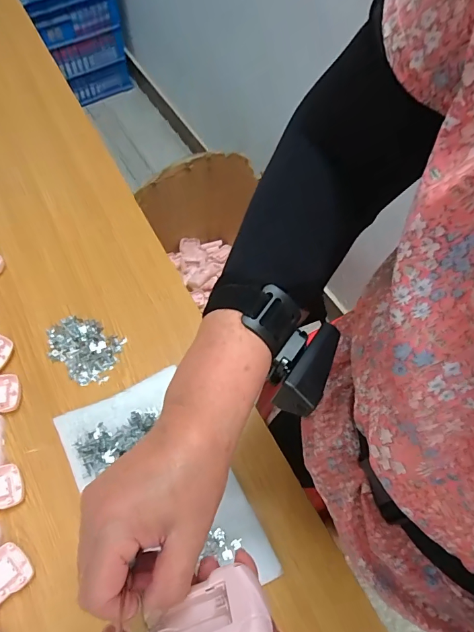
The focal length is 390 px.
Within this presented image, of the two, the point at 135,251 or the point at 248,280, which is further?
the point at 135,251

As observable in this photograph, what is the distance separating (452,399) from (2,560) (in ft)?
1.660

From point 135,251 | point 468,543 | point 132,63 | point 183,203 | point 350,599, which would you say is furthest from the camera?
point 132,63

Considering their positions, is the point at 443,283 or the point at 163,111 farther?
the point at 163,111

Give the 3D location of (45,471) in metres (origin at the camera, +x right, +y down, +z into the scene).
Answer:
(-0.263, 0.213, 0.485)

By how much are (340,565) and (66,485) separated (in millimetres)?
371

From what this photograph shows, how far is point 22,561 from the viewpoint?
409 mm

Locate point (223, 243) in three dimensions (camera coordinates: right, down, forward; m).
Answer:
(-0.064, -0.249, 1.623)

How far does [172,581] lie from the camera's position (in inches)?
7.52

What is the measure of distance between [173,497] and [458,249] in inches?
7.14

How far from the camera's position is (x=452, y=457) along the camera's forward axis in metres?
0.220

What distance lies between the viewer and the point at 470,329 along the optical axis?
19.8cm

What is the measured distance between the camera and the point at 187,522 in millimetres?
202

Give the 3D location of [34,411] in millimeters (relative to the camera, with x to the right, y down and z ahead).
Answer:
(-298, 143, 538)

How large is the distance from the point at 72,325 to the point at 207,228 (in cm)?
99.3

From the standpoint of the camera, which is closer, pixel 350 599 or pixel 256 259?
pixel 256 259

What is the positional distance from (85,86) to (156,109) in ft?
1.213

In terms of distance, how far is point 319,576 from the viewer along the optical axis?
1.394 ft

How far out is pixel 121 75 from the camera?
2271 mm

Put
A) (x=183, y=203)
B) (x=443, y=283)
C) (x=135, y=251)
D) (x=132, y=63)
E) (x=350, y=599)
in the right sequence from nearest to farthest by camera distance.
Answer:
(x=443, y=283) → (x=350, y=599) → (x=135, y=251) → (x=183, y=203) → (x=132, y=63)

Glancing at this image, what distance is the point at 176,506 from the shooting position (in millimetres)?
201

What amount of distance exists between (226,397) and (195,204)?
1.249 metres

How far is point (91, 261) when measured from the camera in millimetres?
776
